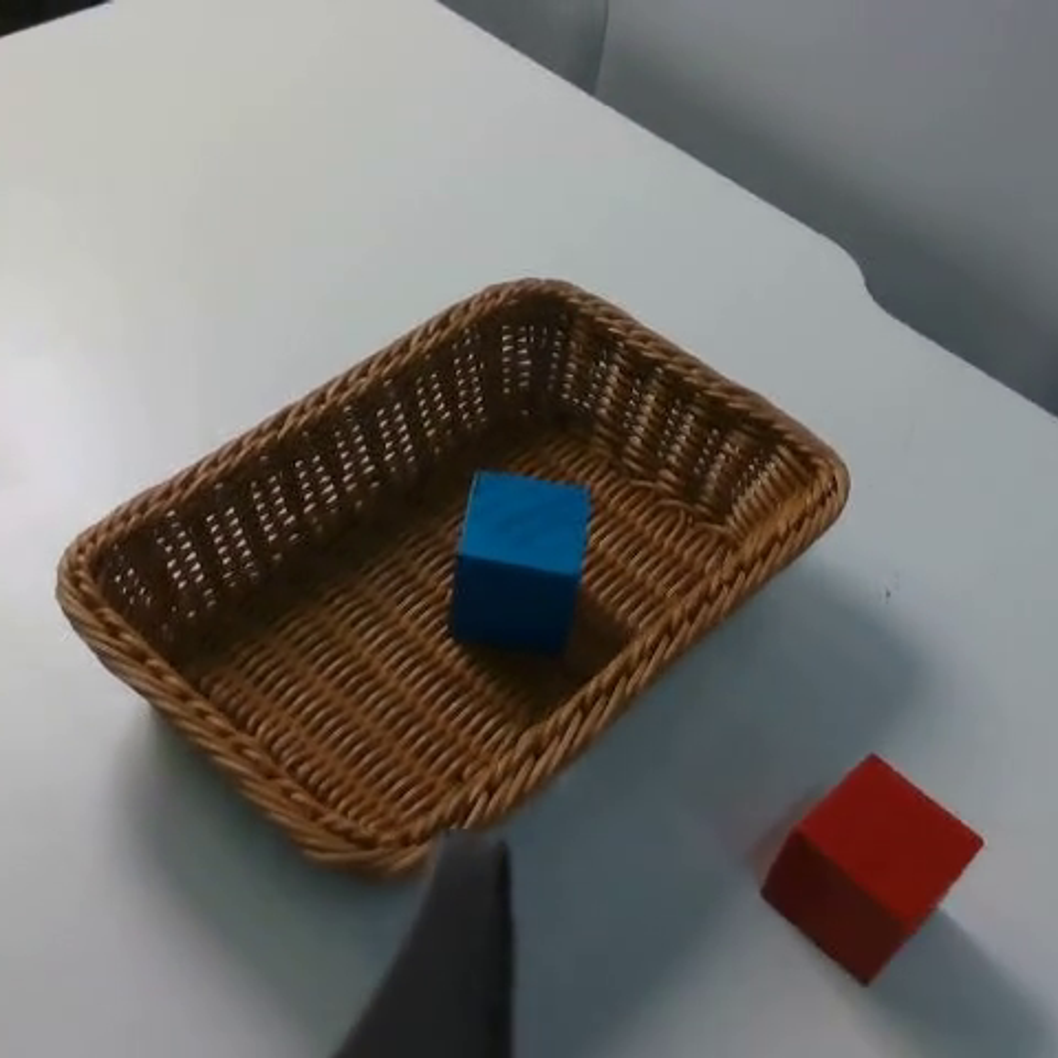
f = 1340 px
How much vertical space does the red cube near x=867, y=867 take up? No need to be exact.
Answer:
0.05 metres
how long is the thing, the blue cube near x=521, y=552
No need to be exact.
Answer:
0.07 metres
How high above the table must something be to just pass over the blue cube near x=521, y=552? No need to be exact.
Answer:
0.07 metres
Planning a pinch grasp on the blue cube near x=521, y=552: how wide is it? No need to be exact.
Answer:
0.05 metres
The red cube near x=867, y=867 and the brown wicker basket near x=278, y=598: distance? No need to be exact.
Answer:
0.26 metres
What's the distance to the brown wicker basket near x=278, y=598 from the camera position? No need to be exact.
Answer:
0.58 metres
